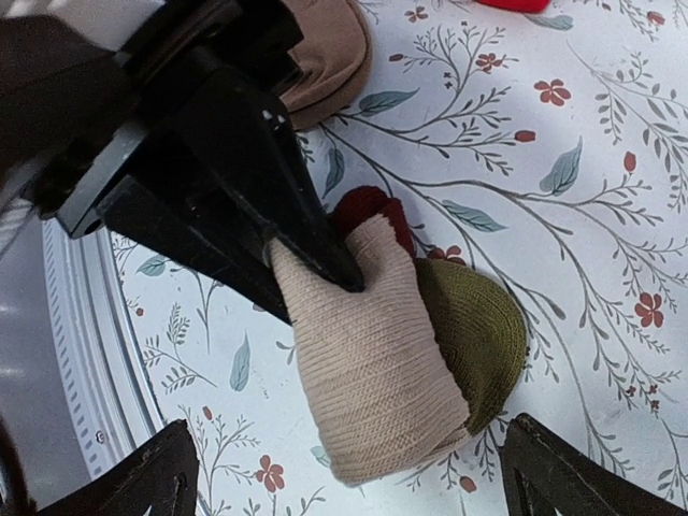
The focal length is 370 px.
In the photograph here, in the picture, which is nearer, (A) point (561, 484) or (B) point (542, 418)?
(A) point (561, 484)

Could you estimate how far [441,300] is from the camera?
0.14 metres

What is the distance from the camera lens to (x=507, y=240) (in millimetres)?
138

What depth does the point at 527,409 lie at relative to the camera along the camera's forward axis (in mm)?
121

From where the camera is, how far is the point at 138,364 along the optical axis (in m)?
0.21

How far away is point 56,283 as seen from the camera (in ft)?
0.93

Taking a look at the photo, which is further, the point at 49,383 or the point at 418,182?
the point at 49,383

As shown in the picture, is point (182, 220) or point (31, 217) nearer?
point (182, 220)

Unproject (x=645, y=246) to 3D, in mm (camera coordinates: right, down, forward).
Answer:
(120, -4, 113)

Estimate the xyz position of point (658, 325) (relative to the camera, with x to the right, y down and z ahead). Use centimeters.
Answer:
(12.2, 2.7, 10.5)

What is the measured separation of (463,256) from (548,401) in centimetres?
6.8

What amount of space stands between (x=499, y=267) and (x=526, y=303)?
1.8 cm

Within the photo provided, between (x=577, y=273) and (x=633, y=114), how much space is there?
8.1 centimetres

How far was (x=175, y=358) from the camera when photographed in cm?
19.5

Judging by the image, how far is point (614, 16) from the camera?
0.429 feet

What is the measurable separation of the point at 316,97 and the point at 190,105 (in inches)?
4.20

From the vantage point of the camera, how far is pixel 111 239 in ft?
0.82

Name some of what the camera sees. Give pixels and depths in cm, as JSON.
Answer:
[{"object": "plain brown sock", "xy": [328, 53], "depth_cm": 18.5}]
